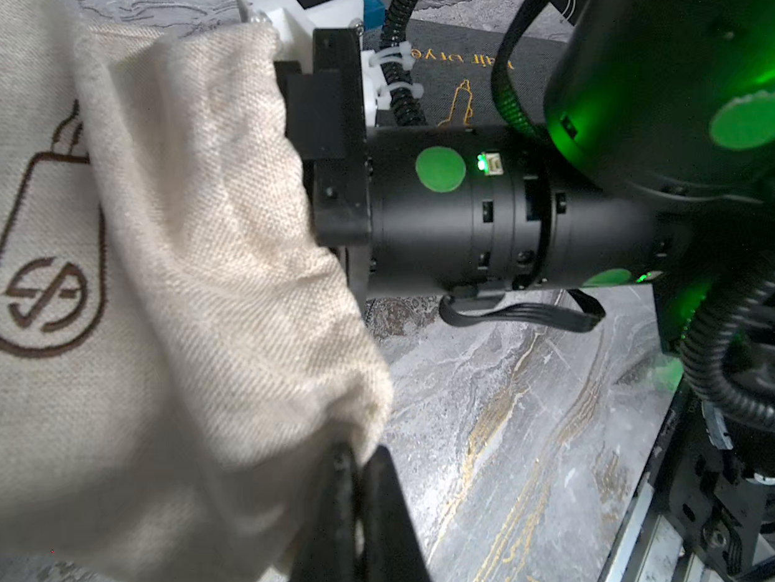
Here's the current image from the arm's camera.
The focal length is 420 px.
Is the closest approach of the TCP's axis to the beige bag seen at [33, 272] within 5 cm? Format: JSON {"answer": false}
